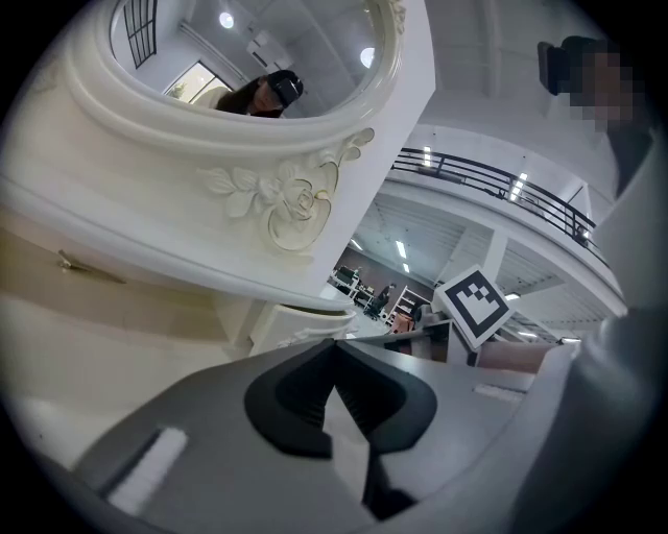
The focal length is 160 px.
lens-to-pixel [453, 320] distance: 0.11 meters
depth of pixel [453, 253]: 2.83 meters
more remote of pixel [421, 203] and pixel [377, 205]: pixel [377, 205]
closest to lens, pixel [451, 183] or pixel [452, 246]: pixel [451, 183]
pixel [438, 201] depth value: 1.97 meters
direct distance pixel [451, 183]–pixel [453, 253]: 1.58 meters
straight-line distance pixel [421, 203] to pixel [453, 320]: 2.58 meters
